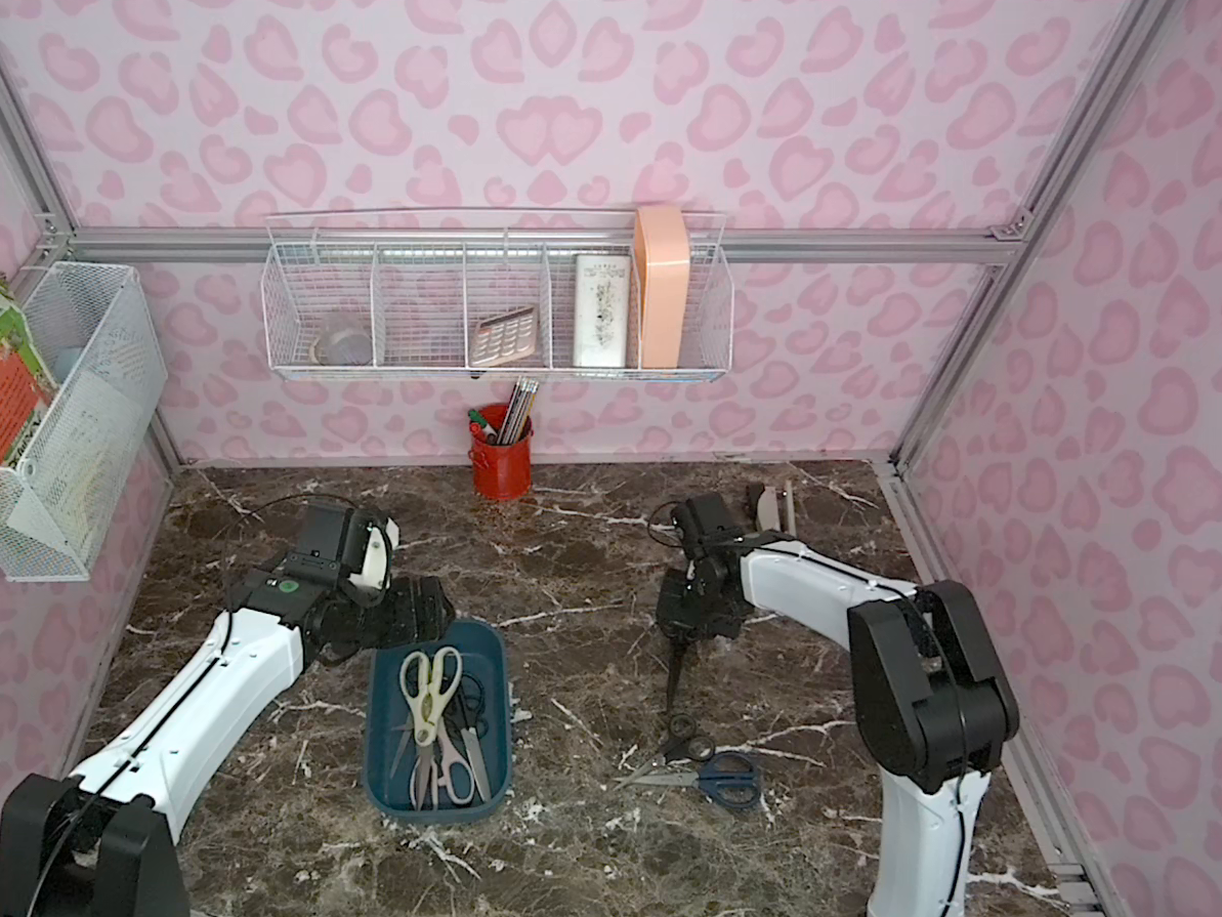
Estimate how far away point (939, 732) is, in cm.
54.2
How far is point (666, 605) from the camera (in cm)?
94.5
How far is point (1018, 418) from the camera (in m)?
1.025
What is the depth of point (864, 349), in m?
1.122
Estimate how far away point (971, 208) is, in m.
0.958
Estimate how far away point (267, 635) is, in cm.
57.0
